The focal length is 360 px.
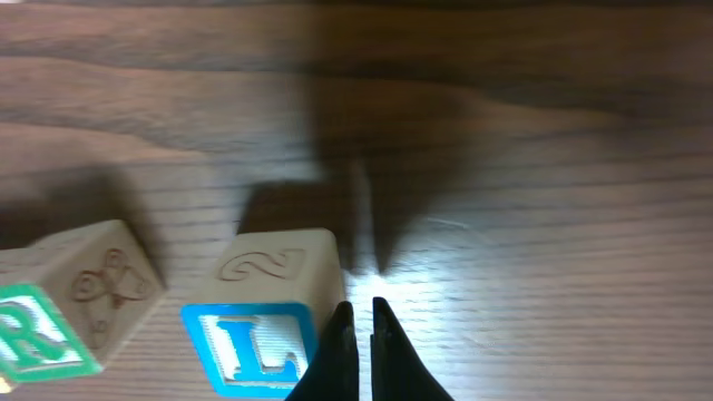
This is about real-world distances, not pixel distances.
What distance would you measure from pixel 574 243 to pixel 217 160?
0.097 m

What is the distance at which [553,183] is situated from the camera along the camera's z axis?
0.290 ft

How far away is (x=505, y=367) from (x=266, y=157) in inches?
3.89

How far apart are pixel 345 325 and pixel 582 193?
2.59 inches

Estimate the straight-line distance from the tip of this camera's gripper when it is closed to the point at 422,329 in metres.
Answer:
0.029

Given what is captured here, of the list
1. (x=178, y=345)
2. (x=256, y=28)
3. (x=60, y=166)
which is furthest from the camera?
(x=178, y=345)

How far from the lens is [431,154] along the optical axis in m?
0.089

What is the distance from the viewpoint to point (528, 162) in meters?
0.087

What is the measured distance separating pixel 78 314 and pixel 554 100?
0.125 metres

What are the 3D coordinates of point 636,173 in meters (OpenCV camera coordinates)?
(0.067, -0.006, 0.085)

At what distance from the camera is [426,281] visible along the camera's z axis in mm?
105

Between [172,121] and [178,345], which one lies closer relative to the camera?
[172,121]

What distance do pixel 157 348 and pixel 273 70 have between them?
4.31 inches

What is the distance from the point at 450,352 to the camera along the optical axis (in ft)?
0.378

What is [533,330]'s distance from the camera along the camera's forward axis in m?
0.108

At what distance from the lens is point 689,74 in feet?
0.247

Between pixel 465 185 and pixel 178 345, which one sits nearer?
pixel 465 185

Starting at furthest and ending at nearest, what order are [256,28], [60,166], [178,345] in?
[178,345] → [60,166] → [256,28]

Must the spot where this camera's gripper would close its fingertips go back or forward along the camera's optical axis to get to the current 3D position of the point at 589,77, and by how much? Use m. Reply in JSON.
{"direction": "back", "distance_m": 0.017}

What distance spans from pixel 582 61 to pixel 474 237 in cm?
4.8

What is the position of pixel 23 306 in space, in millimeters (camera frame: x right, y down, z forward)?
(-78, 26, 86)

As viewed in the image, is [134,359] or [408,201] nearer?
[408,201]

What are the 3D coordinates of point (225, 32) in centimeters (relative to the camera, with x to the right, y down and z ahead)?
(-2.9, -3.8, 8.2)

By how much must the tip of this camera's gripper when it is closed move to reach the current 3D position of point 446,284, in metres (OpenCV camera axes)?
(0.027, -0.010, 0.010)

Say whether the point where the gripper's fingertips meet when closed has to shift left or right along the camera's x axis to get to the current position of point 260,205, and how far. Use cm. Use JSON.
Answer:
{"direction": "left", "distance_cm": 2.5}

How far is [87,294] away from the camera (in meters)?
0.093

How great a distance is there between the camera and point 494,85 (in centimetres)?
8.1
